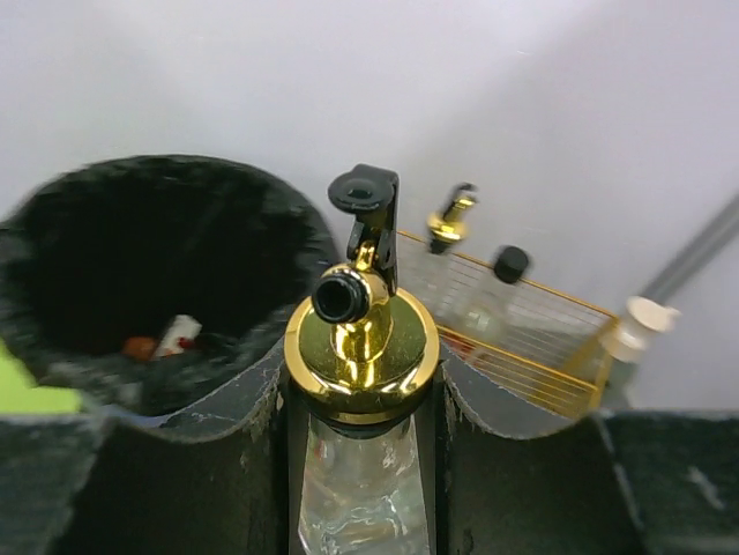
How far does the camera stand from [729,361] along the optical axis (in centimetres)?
58.3

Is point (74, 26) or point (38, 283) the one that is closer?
point (38, 283)

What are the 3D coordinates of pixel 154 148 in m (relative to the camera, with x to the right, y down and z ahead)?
(-0.267, -0.162, 0.560)

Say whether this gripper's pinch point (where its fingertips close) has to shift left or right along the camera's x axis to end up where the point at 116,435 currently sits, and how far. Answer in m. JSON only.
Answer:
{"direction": "left", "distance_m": 0.018}

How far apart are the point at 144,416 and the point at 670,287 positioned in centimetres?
72.2

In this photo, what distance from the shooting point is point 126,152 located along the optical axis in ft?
1.853

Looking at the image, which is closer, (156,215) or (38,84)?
(156,215)

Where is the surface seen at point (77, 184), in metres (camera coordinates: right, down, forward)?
(-0.252, -0.081, 0.389)

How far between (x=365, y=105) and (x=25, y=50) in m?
0.368

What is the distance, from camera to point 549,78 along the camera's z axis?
0.486 m

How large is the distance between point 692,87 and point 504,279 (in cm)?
32.0

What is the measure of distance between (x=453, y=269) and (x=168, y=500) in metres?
0.416

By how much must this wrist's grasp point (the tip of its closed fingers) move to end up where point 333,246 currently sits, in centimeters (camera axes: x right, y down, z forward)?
(-2.7, -4.5, 23.5)

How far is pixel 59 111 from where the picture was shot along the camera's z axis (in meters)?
0.527

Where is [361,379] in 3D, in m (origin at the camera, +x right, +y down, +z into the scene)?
(-0.001, 0.022, 0.100)

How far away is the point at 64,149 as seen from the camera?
1.851 ft

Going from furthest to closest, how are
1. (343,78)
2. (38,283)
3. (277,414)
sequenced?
(343,78)
(38,283)
(277,414)

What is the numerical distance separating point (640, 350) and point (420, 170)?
341mm

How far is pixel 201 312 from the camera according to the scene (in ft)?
1.780

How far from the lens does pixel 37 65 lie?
0.489 metres

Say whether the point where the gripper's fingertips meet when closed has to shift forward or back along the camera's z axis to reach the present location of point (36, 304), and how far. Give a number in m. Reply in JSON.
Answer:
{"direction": "forward", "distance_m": 0.177}

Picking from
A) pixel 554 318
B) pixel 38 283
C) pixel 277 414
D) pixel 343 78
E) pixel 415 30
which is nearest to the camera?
pixel 277 414

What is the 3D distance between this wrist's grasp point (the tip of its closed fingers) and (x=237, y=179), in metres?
0.339

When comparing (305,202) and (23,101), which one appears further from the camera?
(23,101)

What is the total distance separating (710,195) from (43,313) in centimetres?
75.0

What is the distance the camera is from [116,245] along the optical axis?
449 mm

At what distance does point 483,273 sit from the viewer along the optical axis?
1.515 ft
